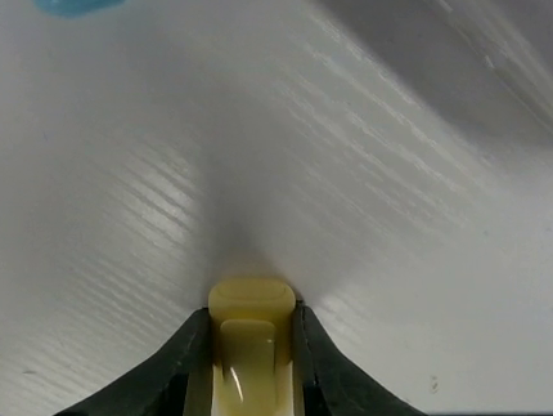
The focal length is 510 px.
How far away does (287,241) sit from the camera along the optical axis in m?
0.141

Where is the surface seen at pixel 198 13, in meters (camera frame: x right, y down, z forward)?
(-0.017, -0.043, 0.117)

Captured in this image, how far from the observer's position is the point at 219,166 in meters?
0.132

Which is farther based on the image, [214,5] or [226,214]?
[226,214]

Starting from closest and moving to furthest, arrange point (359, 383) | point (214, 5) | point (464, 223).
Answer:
point (359, 383) → point (214, 5) → point (464, 223)

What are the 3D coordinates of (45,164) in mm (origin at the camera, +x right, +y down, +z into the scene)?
(-60, -11, 133)

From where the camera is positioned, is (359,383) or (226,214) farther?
(226,214)

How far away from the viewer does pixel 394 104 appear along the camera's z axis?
124 mm

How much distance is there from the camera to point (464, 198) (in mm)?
134

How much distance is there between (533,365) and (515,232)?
5.0cm

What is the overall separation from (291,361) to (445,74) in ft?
0.276

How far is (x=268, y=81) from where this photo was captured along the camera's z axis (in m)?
0.123

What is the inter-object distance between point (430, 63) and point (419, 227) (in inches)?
1.67

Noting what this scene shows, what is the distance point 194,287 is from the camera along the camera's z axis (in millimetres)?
149

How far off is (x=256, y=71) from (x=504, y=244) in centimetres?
8.1

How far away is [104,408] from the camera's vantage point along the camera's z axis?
7.4 cm

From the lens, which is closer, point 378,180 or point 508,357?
point 378,180

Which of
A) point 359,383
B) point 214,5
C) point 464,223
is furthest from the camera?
point 464,223

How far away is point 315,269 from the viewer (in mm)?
145

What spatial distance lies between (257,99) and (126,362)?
0.096 meters

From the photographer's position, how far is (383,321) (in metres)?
0.151

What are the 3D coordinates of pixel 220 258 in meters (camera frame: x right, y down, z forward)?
(-0.016, 0.014, 0.144)

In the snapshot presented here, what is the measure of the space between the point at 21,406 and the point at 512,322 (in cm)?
16.7
